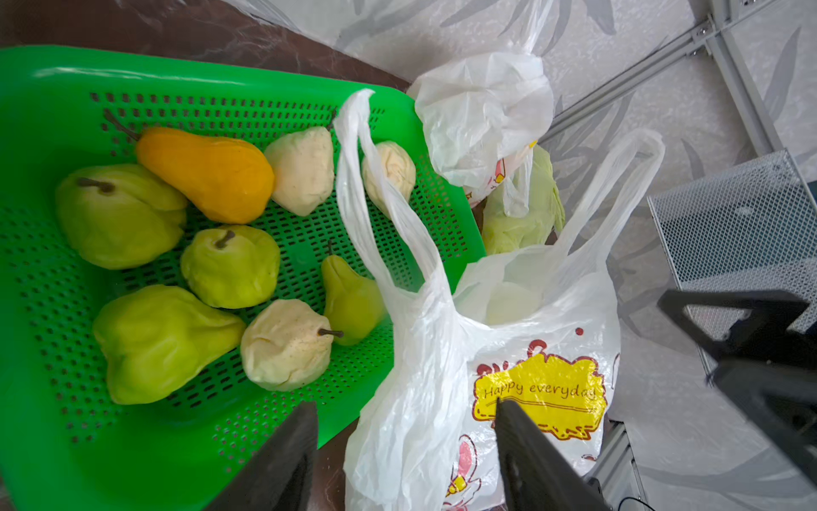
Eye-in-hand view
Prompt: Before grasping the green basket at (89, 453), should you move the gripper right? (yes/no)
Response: No

